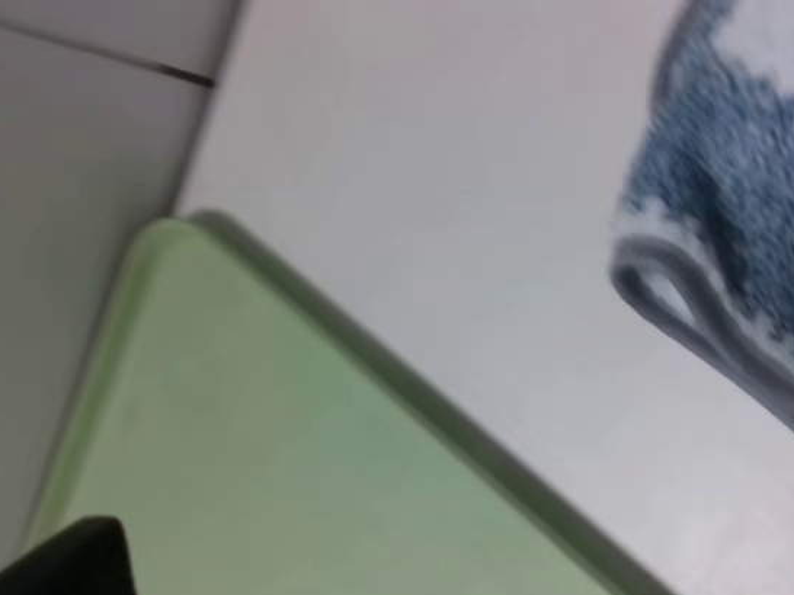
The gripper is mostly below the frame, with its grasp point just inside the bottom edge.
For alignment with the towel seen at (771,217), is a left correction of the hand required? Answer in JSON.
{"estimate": false}
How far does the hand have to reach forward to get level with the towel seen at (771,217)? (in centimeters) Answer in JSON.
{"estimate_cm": 9.4}
